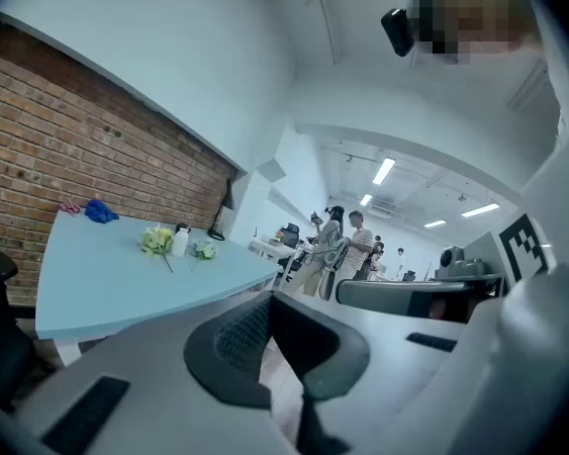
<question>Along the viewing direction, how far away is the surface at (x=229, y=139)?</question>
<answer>105.0 centimeters.</answer>
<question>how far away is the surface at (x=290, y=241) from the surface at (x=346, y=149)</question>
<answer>234.7 centimeters.</answer>
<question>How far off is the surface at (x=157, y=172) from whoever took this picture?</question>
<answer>75.0 centimeters.</answer>
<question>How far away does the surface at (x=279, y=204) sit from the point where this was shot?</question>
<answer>270.6 centimeters.</answer>
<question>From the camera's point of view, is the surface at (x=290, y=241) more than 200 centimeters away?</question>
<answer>Yep.</answer>
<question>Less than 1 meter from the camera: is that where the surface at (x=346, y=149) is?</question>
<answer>Nope.</answer>
